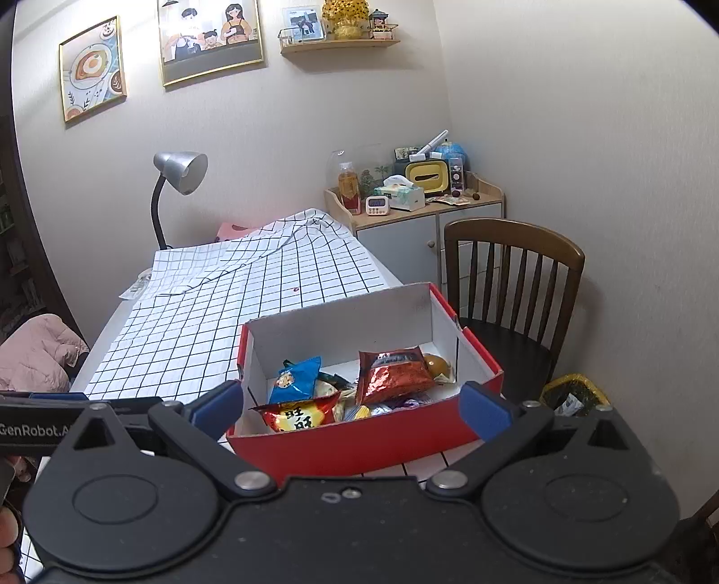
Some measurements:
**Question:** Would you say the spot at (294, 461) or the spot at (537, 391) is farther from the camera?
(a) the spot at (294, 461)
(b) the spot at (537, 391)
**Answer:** b

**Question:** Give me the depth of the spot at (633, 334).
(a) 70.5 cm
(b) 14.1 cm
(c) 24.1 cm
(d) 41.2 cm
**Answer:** a

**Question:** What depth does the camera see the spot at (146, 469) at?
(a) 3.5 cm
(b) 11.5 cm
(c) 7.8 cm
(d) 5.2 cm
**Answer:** d

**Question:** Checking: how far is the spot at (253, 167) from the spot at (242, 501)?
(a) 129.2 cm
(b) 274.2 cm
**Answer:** a

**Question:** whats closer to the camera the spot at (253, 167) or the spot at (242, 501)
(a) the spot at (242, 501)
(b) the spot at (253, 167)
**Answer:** a

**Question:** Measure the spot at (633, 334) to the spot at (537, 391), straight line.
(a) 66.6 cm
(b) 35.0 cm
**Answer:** b

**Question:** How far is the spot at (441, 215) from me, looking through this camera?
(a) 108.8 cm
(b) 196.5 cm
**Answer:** a

